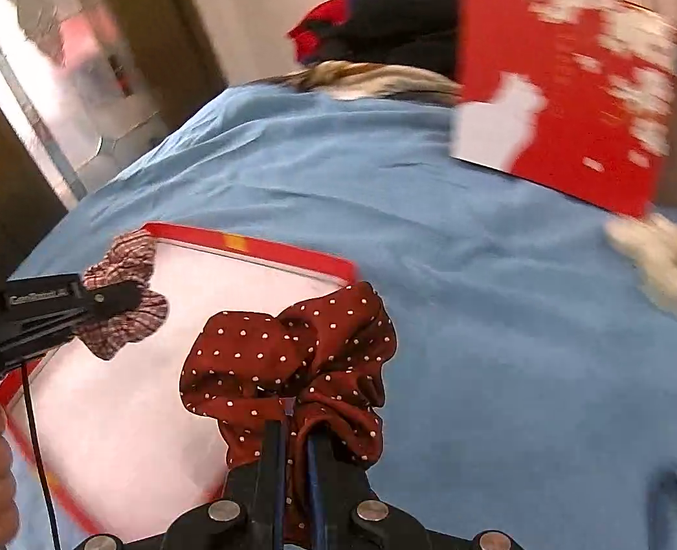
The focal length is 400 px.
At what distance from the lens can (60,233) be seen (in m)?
0.501

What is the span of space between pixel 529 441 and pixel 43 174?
3.342ft

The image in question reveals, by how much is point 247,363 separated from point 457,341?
0.195 metres

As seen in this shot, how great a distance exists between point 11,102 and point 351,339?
969 millimetres

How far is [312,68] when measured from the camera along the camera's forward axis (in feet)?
2.042

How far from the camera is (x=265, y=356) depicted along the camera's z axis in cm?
11.8

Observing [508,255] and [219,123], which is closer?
[508,255]

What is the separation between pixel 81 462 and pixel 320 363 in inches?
9.68

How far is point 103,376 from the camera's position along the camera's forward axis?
289 millimetres

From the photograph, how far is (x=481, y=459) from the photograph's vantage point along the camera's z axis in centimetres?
21.1

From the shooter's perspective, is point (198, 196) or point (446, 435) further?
point (198, 196)

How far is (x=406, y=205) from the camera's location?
39.2 centimetres

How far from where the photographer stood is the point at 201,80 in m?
1.002

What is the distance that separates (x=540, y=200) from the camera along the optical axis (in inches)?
14.83

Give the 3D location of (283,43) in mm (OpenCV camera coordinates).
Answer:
(-127, -642, 952)

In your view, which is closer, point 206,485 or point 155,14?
point 206,485

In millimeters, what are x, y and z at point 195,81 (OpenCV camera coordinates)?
(-384, -566, 987)
